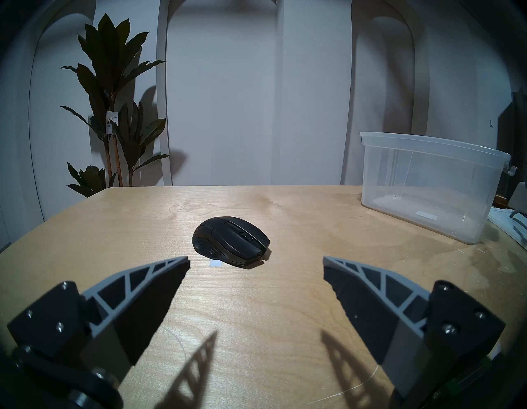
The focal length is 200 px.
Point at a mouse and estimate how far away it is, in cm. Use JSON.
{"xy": [231, 242], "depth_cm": 23.5}
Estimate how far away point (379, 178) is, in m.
0.39
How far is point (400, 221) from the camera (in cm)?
36.4
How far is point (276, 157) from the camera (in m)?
1.44
